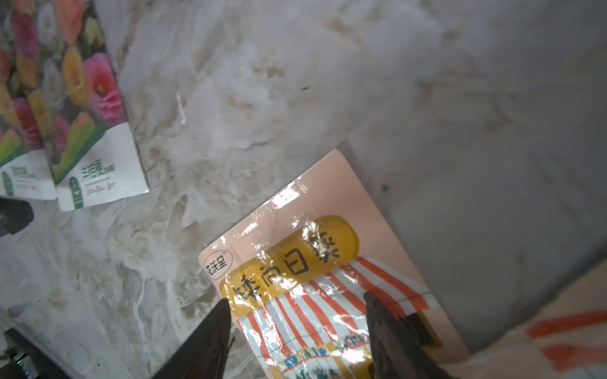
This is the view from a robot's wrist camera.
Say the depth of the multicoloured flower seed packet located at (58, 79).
around 15.6 centimetres
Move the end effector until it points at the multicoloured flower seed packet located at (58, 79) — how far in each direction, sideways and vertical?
left 17.9 centimetres, up 8.5 centimetres
